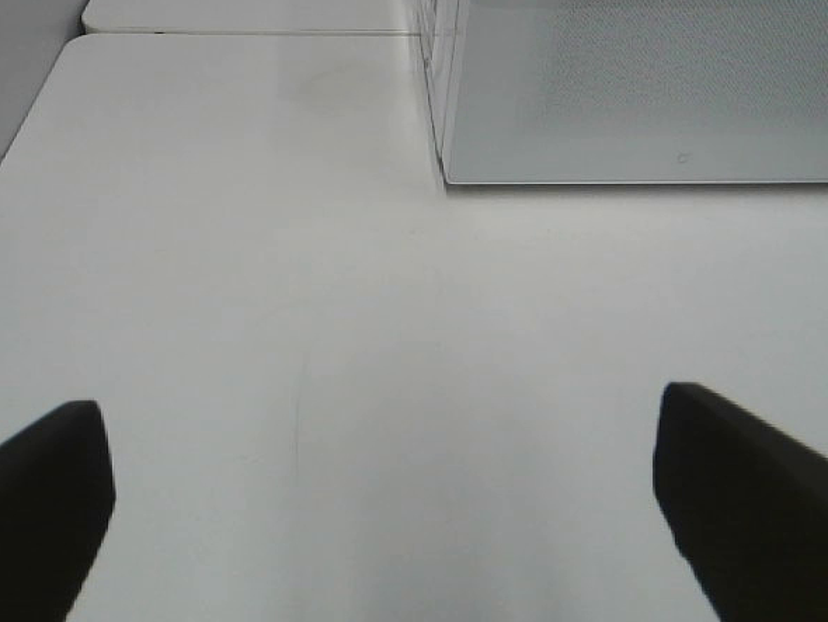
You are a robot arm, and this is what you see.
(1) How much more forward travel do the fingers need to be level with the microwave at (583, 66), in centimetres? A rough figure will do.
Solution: 36
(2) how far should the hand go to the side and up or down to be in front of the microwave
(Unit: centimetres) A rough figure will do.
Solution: right 14 / up 3
